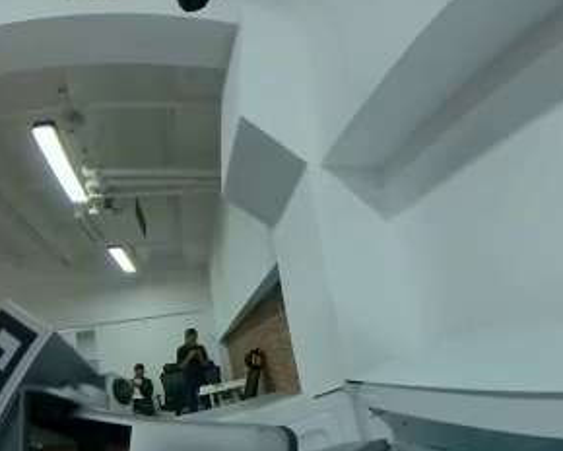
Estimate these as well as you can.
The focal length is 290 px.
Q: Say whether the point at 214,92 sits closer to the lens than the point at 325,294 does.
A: No
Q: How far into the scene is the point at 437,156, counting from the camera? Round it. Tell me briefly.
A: It's roughly 53 centimetres from the lens.
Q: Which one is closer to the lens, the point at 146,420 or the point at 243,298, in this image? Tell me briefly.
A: It looks like the point at 146,420 is nearer.
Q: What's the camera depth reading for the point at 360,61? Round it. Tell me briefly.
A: Roughly 54 centimetres from the viewpoint.
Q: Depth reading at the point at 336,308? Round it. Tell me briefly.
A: The depth is 57 centimetres.
